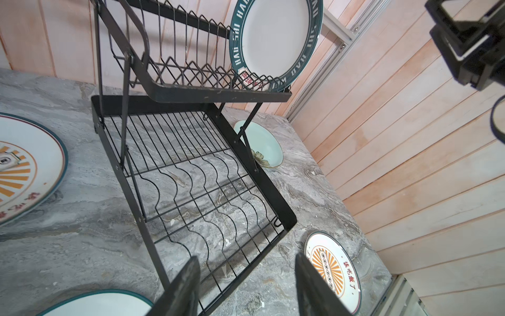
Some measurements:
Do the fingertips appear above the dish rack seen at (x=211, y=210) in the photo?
no

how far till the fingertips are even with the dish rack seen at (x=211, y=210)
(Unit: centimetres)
24.8 centimetres

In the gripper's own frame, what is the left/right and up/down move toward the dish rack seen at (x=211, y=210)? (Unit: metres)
0.077 metres to the left / 0.176 metres down

